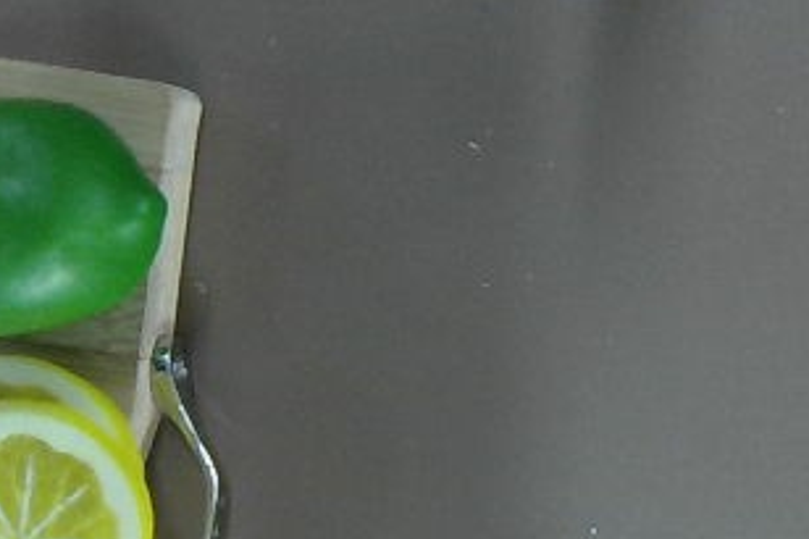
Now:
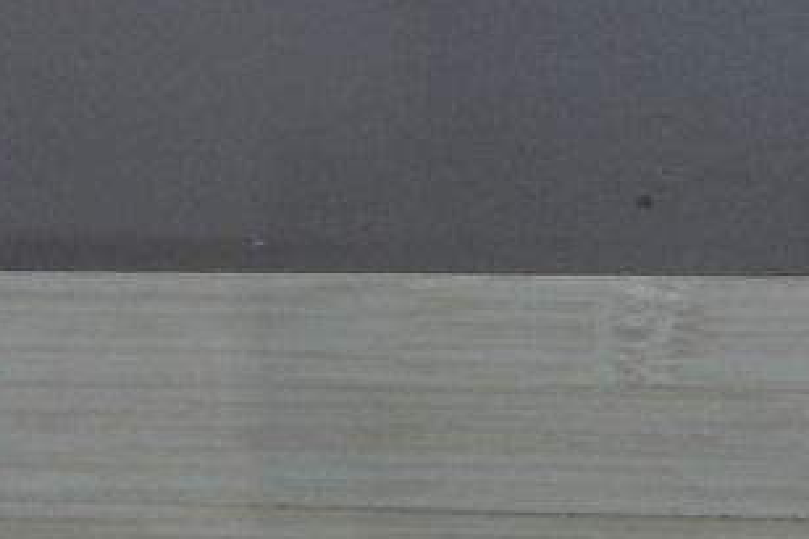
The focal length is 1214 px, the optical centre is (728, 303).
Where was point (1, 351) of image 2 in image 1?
out of view
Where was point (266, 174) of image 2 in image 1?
out of view
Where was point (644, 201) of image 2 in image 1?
out of view
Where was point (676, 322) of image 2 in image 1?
out of view
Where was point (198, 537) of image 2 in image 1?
out of view
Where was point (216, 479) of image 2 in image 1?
out of view
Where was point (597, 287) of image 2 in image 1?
out of view
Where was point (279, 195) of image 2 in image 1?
out of view
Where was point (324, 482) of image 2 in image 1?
out of view
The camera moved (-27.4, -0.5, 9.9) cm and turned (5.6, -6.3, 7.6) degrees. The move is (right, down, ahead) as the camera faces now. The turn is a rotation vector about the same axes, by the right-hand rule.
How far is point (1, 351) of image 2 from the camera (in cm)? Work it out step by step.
Match in image 1: out of view, so can't triangulate
Depth by eye ≈ 22.2 cm
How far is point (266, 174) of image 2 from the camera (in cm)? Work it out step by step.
Match in image 1: out of view, so can't triangulate
Depth by eye ≈ 23.7 cm
